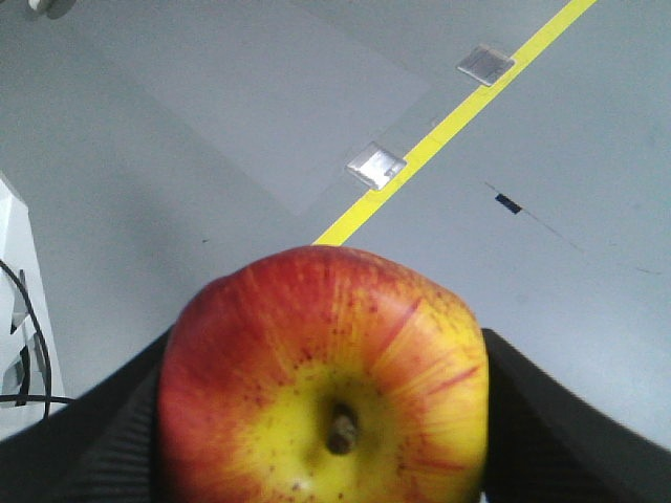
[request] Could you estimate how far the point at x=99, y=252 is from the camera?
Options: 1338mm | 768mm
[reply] 1338mm
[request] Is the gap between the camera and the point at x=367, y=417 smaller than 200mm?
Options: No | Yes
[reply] Yes
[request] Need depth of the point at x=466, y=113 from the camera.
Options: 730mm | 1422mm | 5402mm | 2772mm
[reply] 1422mm
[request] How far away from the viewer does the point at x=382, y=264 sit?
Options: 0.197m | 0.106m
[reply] 0.106m
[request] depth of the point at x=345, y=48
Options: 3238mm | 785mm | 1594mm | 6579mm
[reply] 1594mm
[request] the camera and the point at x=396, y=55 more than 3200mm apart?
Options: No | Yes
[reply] No
